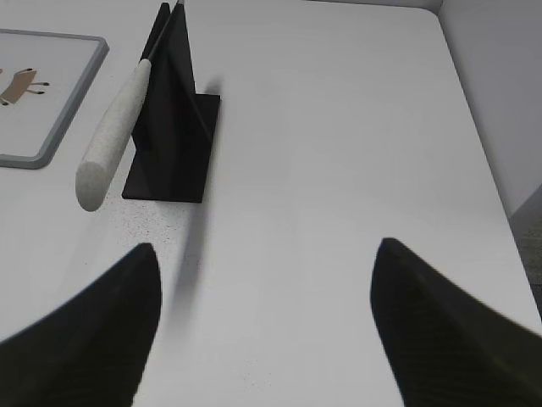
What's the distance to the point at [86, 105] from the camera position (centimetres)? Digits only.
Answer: 49.2
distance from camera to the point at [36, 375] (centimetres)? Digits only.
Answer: 6.2
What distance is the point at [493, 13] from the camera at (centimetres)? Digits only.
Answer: 49.9
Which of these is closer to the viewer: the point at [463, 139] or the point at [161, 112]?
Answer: point at [161, 112]
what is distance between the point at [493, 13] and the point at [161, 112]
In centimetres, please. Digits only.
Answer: 41.0
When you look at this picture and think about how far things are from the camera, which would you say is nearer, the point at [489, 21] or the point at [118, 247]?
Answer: point at [118, 247]
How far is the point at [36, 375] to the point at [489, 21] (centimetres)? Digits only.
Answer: 57.8
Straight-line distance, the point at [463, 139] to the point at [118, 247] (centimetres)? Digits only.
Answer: 39.3
